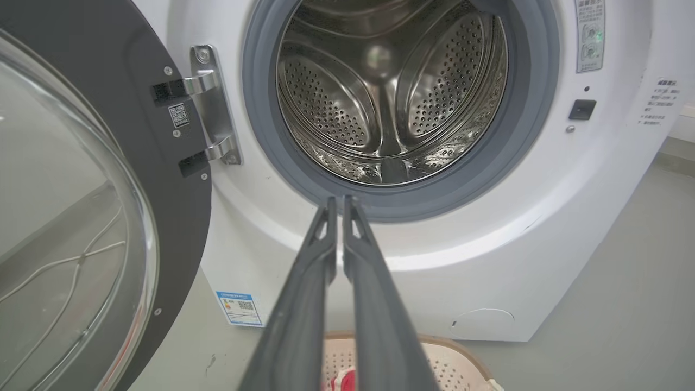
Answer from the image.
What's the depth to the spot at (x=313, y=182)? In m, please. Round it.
0.37m.
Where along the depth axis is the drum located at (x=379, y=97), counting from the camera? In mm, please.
675mm.
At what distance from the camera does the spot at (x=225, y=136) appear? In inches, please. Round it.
13in.
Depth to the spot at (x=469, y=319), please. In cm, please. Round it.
49cm.
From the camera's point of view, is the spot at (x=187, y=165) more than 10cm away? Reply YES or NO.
YES.
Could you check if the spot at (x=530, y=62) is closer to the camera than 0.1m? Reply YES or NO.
NO.
